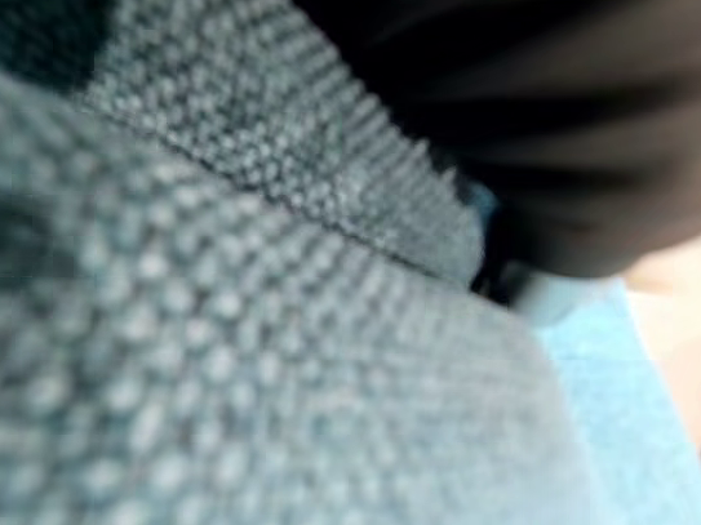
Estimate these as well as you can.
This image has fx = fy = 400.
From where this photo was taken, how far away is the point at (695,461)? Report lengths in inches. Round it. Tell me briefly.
The camera is 5 inches from the point at (695,461).
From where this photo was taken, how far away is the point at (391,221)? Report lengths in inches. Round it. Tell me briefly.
The camera is 3 inches from the point at (391,221).
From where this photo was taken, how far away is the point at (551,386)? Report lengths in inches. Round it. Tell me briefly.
The camera is 3 inches from the point at (551,386).
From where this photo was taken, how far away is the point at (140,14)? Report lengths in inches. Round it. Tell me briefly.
The camera is 2 inches from the point at (140,14).
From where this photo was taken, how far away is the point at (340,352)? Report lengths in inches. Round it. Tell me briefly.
The camera is 2 inches from the point at (340,352).
